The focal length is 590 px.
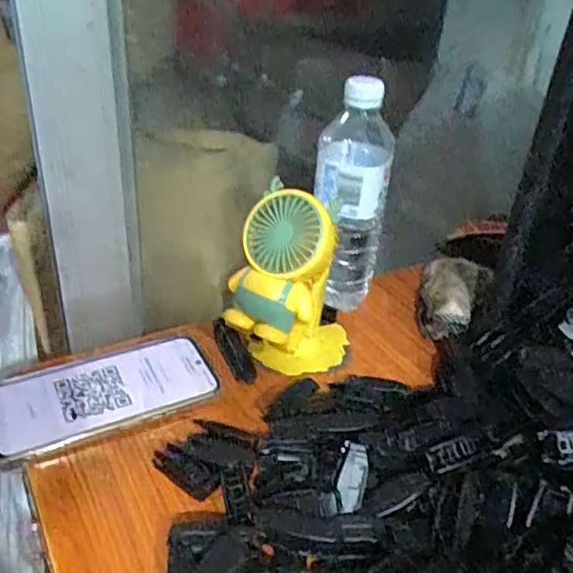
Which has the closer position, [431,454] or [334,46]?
[431,454]

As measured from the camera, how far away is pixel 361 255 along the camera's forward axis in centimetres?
55.0

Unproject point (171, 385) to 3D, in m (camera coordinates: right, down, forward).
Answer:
(-0.088, 0.075, 0.450)

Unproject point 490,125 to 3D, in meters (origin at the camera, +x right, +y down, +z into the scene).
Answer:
(0.352, -0.278, 1.017)

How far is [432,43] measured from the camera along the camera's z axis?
3.969ft

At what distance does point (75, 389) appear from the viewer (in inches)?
17.28

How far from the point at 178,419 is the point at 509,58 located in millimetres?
830

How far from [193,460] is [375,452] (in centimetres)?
12.0

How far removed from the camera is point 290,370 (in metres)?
0.498

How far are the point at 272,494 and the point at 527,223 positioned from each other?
26.2 cm

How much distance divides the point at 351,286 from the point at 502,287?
0.156 metres

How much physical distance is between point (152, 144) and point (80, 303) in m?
0.411

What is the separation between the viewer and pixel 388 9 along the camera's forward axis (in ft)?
3.573

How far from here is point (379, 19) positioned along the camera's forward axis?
1.082 metres

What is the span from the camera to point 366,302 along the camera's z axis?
1.953 feet

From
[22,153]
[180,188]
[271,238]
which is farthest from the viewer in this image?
[22,153]

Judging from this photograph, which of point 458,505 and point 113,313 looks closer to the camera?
point 458,505

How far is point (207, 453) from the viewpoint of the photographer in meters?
0.395

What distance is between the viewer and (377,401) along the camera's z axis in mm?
442

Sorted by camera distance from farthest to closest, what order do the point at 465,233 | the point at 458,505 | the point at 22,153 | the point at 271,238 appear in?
the point at 22,153 > the point at 465,233 > the point at 271,238 > the point at 458,505

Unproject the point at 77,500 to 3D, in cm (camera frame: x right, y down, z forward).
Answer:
(-13.4, 13.7, 37.8)

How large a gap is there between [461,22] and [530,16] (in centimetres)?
11.8

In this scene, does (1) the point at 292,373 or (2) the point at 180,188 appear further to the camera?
(2) the point at 180,188
